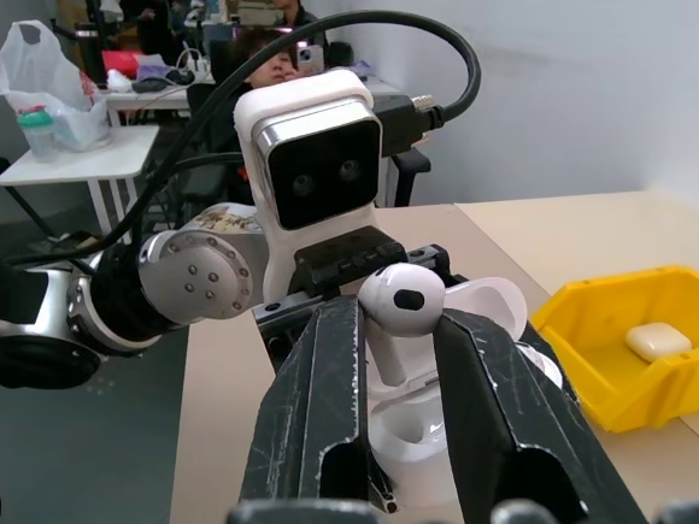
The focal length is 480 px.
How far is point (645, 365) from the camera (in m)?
0.41
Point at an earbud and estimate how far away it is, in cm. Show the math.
Position in the image: (404, 295)
Edge pixels: (367, 280), (439, 316)
Size in pixels = sqrt((439 - 367)^2 + (316 - 280)^2) = 80 px
True size: about 1.7 cm
Distance from the camera = focal length * true size / size in pixels = 480 * 1.7 / 80 = 10.2 cm
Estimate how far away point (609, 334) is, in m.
0.44
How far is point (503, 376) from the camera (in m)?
0.07
